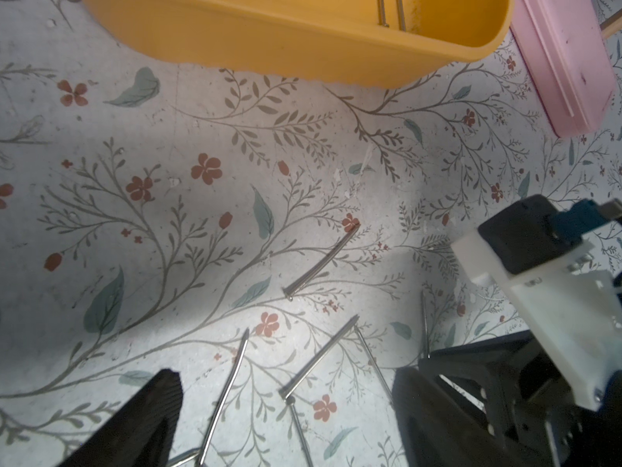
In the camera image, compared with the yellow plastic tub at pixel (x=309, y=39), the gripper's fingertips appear lower.
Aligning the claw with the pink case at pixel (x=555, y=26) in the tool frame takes 25cm to the right and 14cm up.
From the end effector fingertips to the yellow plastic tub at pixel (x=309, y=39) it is 14cm.
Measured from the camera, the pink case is 24cm away.
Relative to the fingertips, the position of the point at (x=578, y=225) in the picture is higher.
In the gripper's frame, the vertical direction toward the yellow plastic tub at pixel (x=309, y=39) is up.
